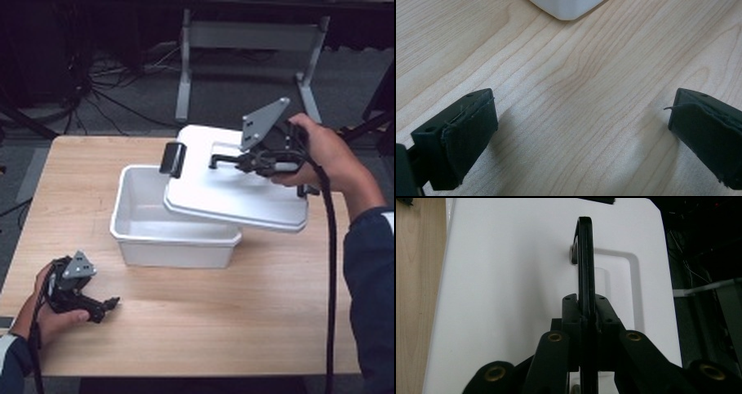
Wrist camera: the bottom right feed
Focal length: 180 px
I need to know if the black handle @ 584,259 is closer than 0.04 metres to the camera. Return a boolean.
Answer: false
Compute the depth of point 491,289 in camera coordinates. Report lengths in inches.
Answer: Maybe 7.2 inches.
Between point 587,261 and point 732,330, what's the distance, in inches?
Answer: approx 65.6 inches
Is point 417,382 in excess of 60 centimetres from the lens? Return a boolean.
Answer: false
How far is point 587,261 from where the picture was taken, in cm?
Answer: I'd estimate 9.1 centimetres.
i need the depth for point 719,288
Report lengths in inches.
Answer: Somewhere near 48.7 inches.
